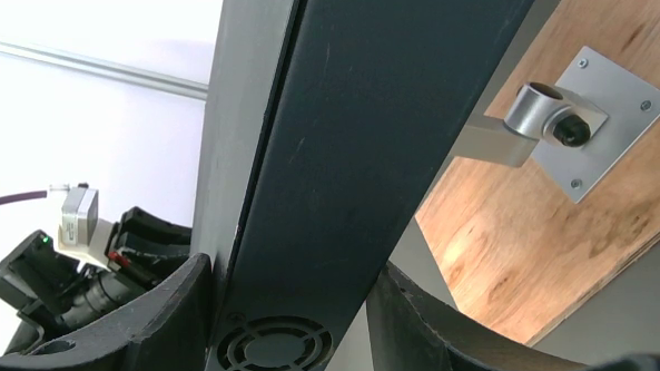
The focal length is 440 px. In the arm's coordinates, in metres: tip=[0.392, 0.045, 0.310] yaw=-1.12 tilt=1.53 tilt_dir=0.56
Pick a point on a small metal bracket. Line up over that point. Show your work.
Small metal bracket: pixel (623, 97)
Going straight down, the gripper lands: right of the image
Error right in the image ≈ 0.005 m, ignoring height (the point only appears left of the landing spot because of the viewpoint)
Error up in the image ≈ 0.187 m
Image right, in the arm's axes = (cos(yaw), sin(yaw)) = (cos(-1.12), sin(-1.12)) = (0.436, -0.900)
Image up, in the arm's axes = (-sin(yaw), cos(yaw)) = (0.900, 0.436)
Move = error right · image right + error up · image up = 0.005 · (0.436, -0.900) + 0.187 · (0.900, 0.436) = (0.170, 0.077) m
New position = tip + move = (0.392, 0.045) + (0.170, 0.077) = (0.562, 0.122) m
Distance to move = √(0.170² + 0.077²) = 0.187 m
Already lined up (within 0.02 m)? 0.187 ≥ 0.02, so no
